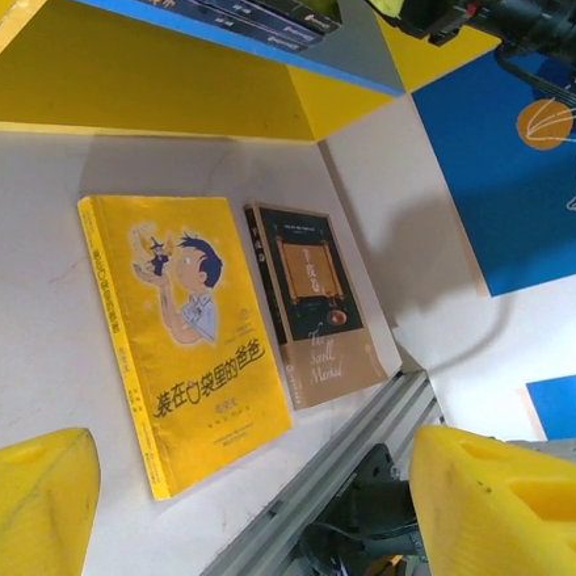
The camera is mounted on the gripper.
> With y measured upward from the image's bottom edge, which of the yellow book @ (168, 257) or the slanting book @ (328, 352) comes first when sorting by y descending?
the yellow book
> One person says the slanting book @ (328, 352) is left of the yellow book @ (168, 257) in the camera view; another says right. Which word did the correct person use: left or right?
right
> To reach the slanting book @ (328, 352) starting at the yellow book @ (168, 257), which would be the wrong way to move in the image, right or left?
left
